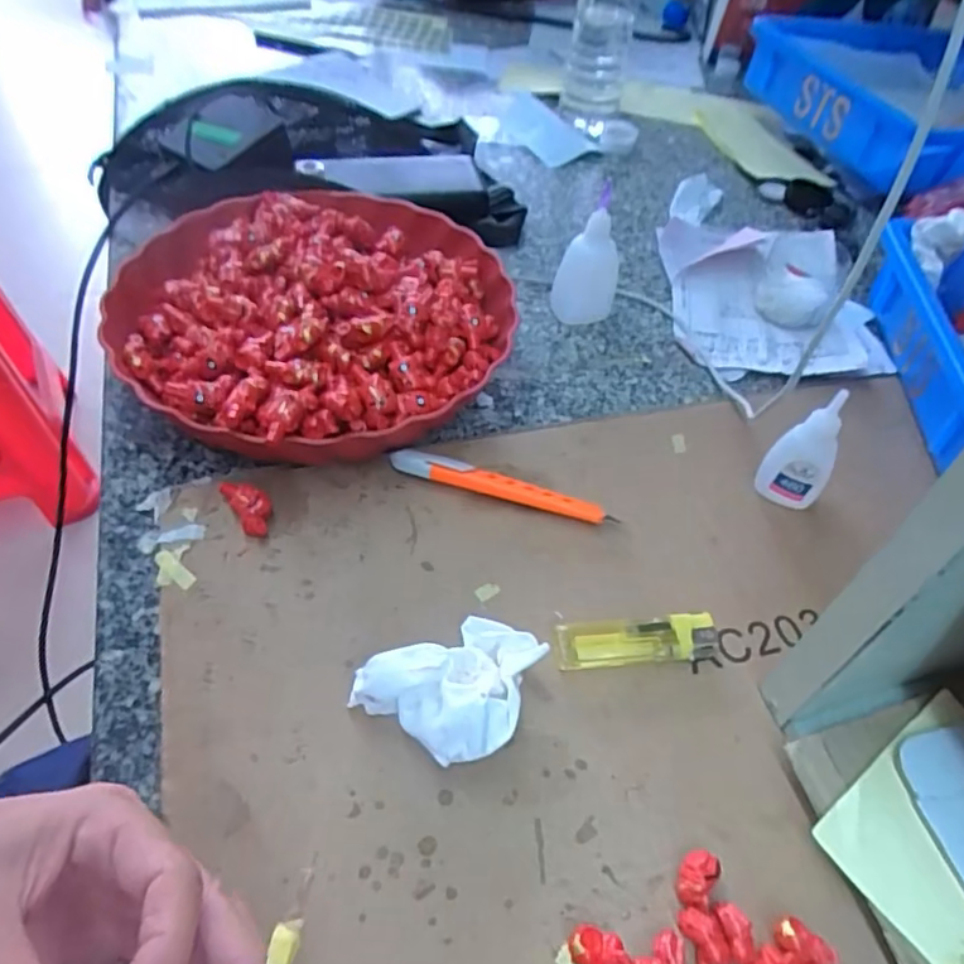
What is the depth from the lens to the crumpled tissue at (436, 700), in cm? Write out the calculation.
Edge pixels: (355, 671), (513, 737)
True size across the view ≈ 7.6 cm
Size in the image = √((513 − 355)² + (737 − 671)²) = 171 px
Focal length ≈ 720 px
Depth = focal length × true size ÷ size in the image = 720 × 7.6 ÷ 171 = 32.0 cm
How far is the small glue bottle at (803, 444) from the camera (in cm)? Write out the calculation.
Edge pixels: (842, 389), (779, 505)
True size across the view ≈ 7.3 cm
Size in the image = √((842 − 779)² + (505 − 389)²) = 132 px
Depth = focal length × true size ÷ size in the image = 720 × 7.3 ÷ 132 = 39.8 cm
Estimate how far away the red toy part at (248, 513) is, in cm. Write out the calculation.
Edge pixels: (227, 481), (262, 538)
True size across the view ≈ 3.6 cm
Size in the image = √((262 − 227)² + (538 − 481)²) = 67 px
Depth = focal length × true size ÷ size in the image = 720 × 3.6 ÷ 67 = 38.7 cm
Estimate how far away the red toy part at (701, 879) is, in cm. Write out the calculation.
Edge pixels: (699, 849), (699, 910)
True size across the view ≈ 2.4 cm
Size in the image = 910 − 849 = 61 px
Depth = focal length × true size ÷ size in the image = 720 × 2.4 ÷ 61 = 28.3 cm
